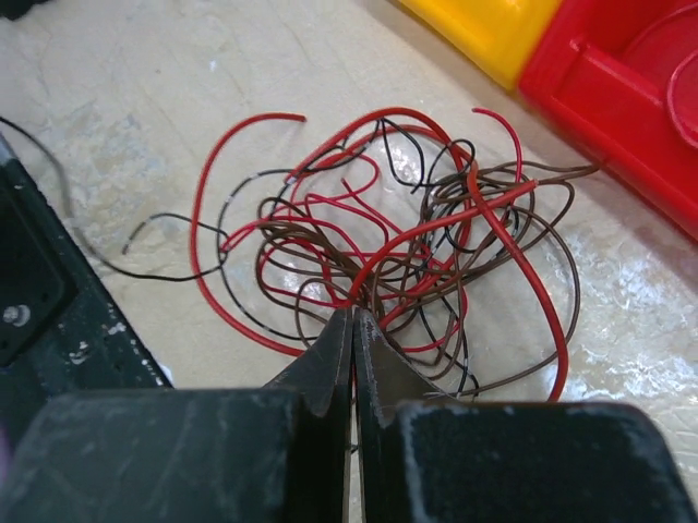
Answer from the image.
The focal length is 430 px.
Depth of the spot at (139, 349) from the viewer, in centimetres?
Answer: approximately 23.9 cm
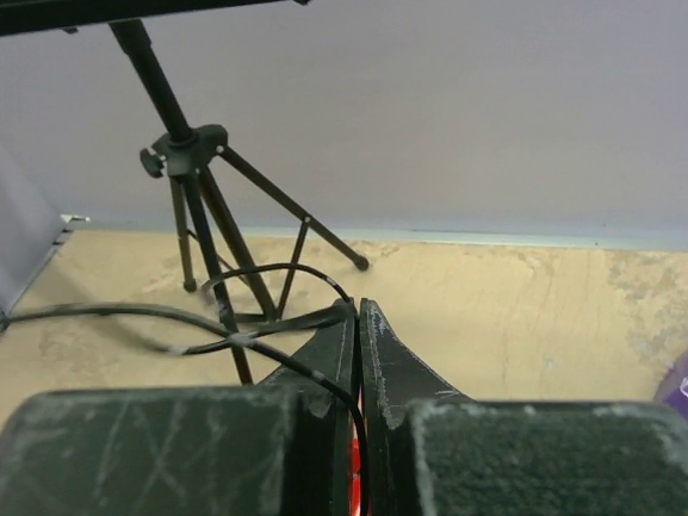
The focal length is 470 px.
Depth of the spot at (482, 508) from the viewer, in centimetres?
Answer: approximately 2.9 cm
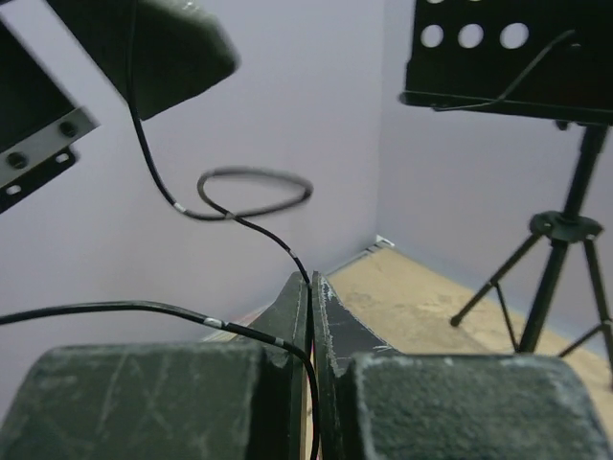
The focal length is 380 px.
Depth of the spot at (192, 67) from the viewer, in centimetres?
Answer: approximately 9.2 cm
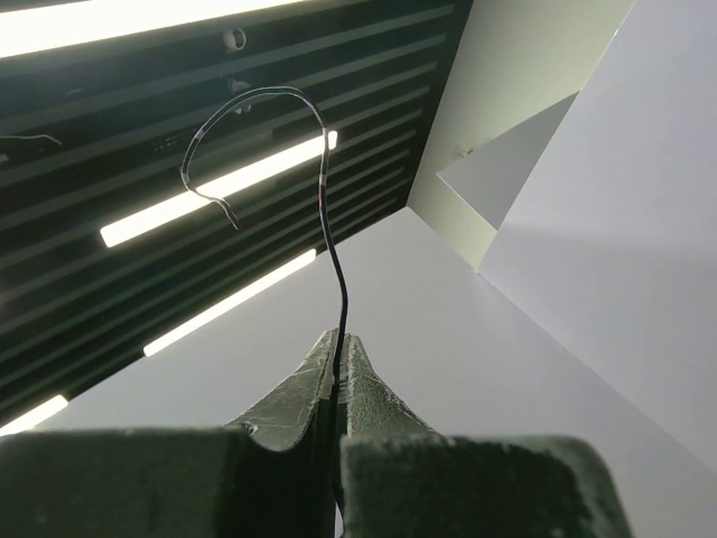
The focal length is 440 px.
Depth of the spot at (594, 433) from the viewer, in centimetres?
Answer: approximately 97.0 cm
